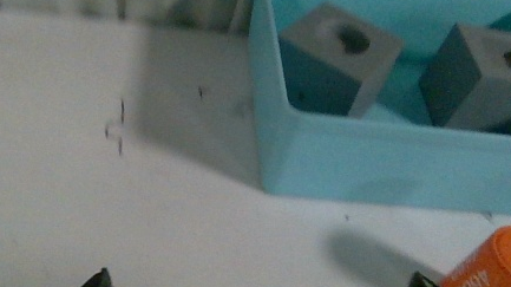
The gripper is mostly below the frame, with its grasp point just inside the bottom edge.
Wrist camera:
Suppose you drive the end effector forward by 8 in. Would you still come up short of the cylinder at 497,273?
No.

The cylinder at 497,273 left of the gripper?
No.

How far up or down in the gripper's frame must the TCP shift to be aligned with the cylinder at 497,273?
5.2 in down.

